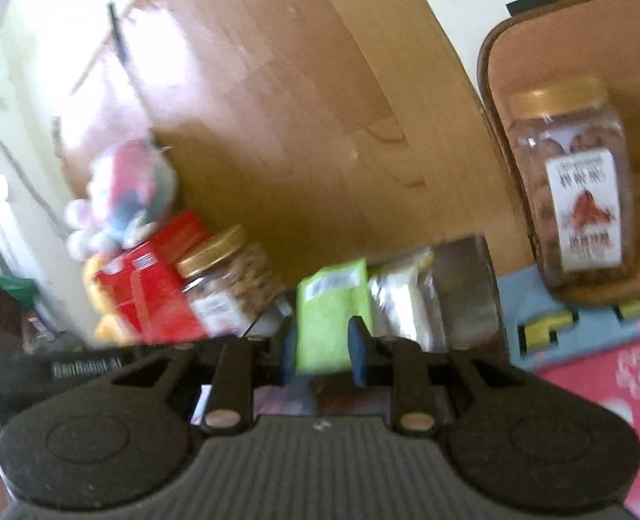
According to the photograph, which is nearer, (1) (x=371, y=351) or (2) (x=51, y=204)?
(1) (x=371, y=351)

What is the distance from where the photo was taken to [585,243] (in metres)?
0.20

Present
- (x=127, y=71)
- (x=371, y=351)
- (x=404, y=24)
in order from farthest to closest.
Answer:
(x=127, y=71), (x=404, y=24), (x=371, y=351)

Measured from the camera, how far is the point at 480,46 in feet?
0.80

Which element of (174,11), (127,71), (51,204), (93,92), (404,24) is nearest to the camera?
(404,24)

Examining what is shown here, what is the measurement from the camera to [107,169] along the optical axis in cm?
37.4

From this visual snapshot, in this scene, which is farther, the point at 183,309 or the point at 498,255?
the point at 183,309

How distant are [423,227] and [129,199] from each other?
377 millimetres

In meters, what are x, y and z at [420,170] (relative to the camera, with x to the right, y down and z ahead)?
(0.112, -0.098, 0.344)

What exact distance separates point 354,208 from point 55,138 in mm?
721

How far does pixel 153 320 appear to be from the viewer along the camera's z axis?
0.46m

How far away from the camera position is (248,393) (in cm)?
6.7

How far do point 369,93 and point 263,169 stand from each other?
6.77 inches

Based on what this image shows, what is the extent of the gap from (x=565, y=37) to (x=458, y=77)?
0.13m

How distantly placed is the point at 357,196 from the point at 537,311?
0.807 feet

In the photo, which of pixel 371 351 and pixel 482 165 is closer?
pixel 371 351

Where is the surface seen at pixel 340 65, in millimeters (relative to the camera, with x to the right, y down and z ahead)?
(22, -206, 305)

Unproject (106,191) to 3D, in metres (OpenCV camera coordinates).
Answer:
(-0.295, -0.091, 0.377)

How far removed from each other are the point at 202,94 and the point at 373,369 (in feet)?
1.37

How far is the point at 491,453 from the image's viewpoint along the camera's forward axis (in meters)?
0.04

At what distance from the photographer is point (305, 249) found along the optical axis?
46.0 centimetres

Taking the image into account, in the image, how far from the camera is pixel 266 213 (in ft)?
1.48

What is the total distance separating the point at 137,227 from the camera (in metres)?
0.37
